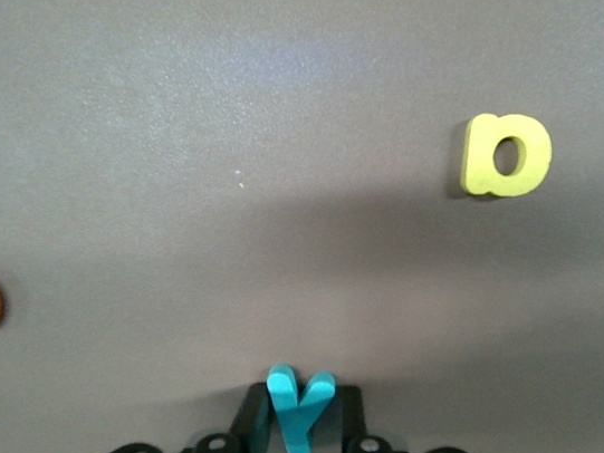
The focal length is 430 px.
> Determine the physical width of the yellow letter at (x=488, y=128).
26 mm
